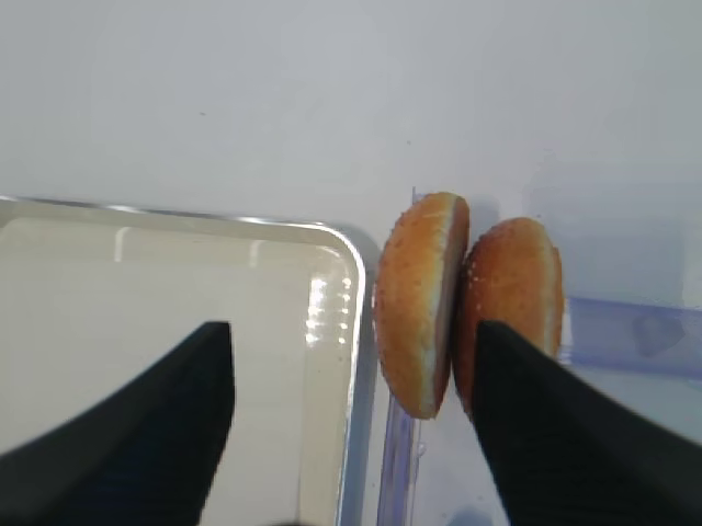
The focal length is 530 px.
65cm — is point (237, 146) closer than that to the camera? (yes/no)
yes
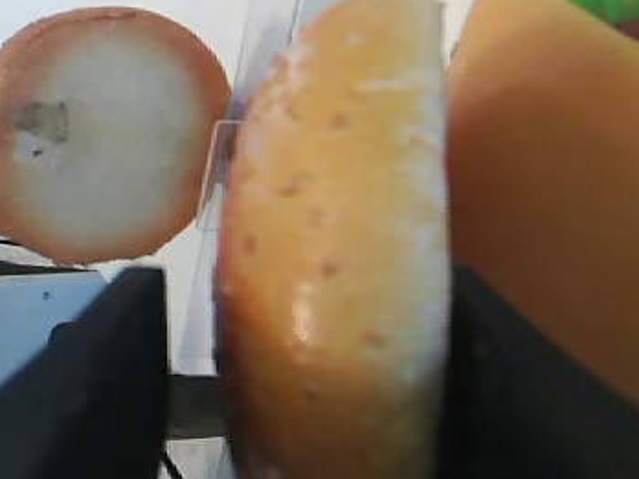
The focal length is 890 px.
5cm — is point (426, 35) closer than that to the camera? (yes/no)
no
